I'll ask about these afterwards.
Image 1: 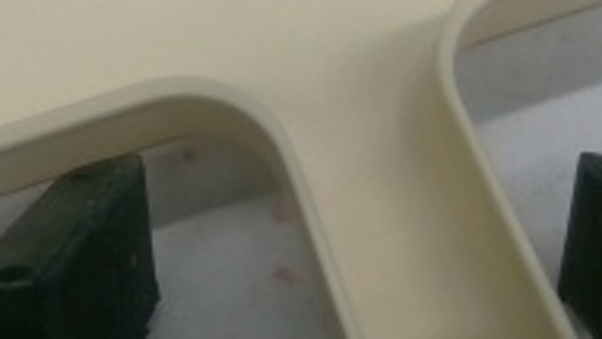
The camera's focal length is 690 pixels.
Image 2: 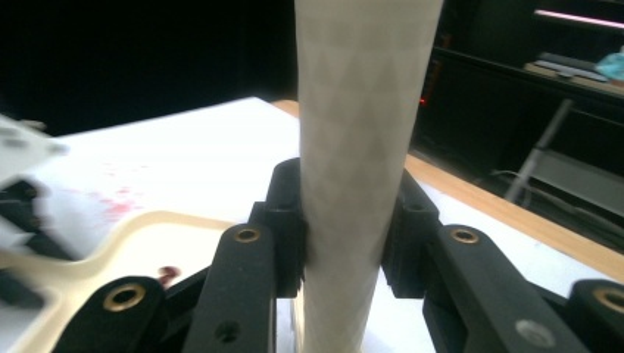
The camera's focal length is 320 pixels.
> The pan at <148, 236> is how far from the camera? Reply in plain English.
Looks like 298 millimeters.
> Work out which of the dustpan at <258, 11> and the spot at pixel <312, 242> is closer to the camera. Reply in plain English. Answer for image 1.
The spot at pixel <312, 242>.
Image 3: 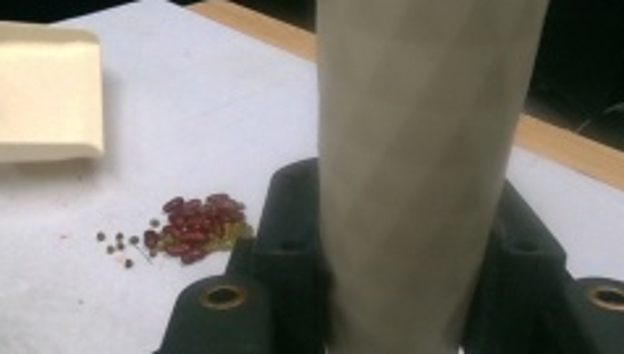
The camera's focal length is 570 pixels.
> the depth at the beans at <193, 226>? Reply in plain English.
366 millimeters.
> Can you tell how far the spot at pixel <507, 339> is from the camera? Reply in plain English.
It's roughly 77 millimeters from the lens.
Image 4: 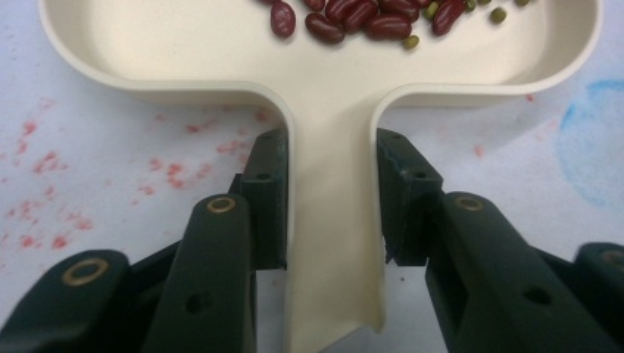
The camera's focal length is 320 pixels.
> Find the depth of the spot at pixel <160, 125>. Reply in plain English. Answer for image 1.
The spot at pixel <160, 125> sits about 97 millimeters away.
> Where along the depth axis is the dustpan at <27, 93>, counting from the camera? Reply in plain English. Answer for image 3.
About 449 millimeters from the camera.
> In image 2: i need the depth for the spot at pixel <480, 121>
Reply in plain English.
Roughly 1635 millimeters.
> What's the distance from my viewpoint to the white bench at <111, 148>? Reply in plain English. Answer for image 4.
Estimated at 109 millimeters.
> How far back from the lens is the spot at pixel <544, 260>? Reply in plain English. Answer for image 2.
About 343 millimeters from the camera.
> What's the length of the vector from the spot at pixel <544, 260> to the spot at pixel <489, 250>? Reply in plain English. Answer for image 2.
Roughly 359 millimeters in a straight line.
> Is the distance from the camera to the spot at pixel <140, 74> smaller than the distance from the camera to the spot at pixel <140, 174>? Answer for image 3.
no
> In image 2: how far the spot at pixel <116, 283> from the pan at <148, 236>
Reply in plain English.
approx 268 millimeters
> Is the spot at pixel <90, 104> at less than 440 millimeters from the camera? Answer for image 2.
no
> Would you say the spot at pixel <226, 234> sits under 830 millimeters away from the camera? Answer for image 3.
yes
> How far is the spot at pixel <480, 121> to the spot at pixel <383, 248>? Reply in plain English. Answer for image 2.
Close to 1792 millimeters.
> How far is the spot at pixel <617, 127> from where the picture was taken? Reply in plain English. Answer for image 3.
I'd estimate 1672 millimeters.
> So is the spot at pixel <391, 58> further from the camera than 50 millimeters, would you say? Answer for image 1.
yes
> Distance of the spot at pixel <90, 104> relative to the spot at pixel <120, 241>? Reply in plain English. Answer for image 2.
Around 872 millimeters, point to point.
